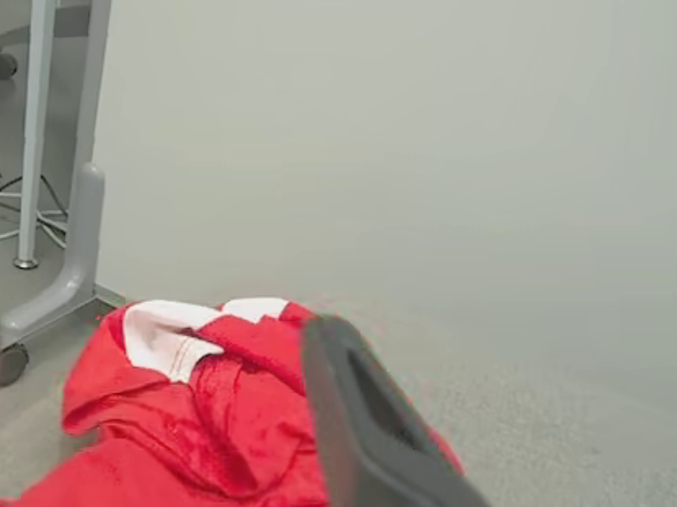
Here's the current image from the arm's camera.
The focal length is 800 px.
Seen from the camera, which is farther off, the point at (610, 484) or the garment near (180, 502)?
The point at (610, 484).
Is the point at (656, 160) less than 22 inches away from where the picture was taken?
No.
does the camera sit more than 42 inches from the point at (656, 246)
No.
Which is nearer in depth, the point at (49, 449) or the point at (374, 281)?
The point at (49, 449).
